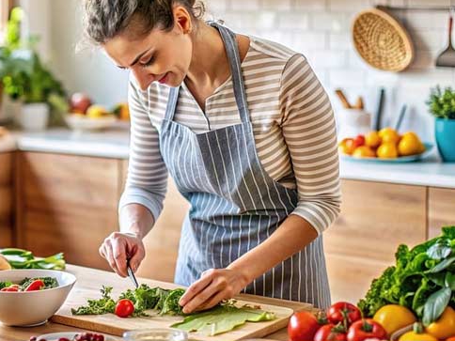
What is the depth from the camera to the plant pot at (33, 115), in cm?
521.1
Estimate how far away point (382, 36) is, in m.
4.500
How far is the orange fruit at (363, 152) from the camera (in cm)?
409.0
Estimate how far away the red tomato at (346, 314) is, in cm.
187.2
